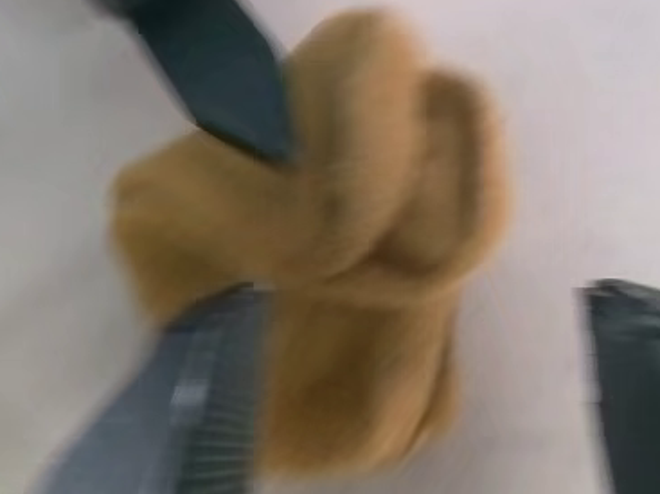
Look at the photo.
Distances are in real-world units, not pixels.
Q1. The spot at x=139, y=176 is how far from the spot at x=202, y=18? A rough figure will do.
A1. Straight-line distance, the spot at x=202, y=18 to the spot at x=139, y=176: 4 cm.

Q2. Give me the depth of the spot at x=283, y=85. A rough figure will do.
A2. The spot at x=283, y=85 sits 17 cm from the camera.

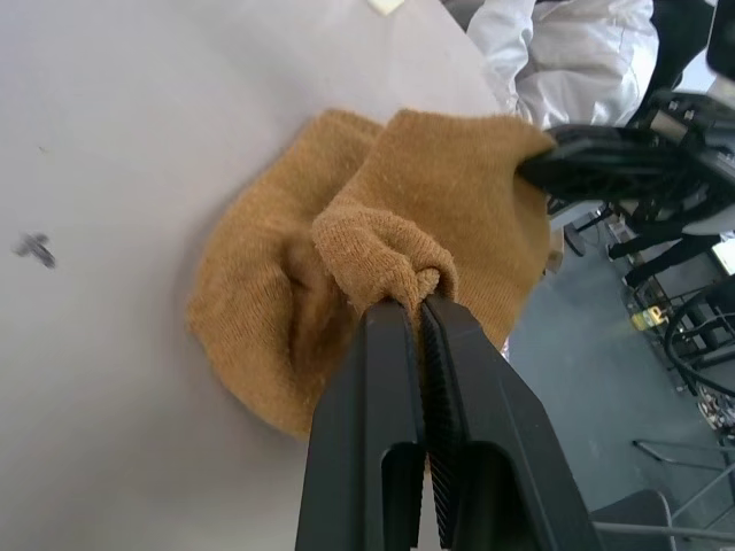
Q3. The spot at x=77, y=171 is how far from the spot at x=234, y=418? A rough figure will do.
A3. Straight-line distance, the spot at x=234, y=418 to the spot at x=77, y=171: 8 cm.

Q4. Give me the depth of the spot at x=77, y=171. A rough figure will do.
A4. The spot at x=77, y=171 sits 12 cm from the camera.

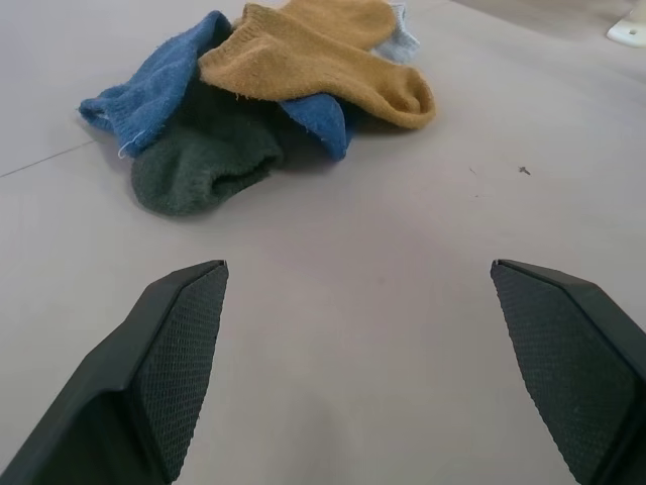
Q5. The spot at x=570, y=312 is how far from the spot at x=365, y=89? A rough figure will do.
A5. Straight-line distance, the spot at x=365, y=89 to the spot at x=570, y=312: 22 cm.

Q6. Give me the depth of the spot at x=361, y=129. A rough figure will do.
A6. The spot at x=361, y=129 sits 28 cm from the camera.

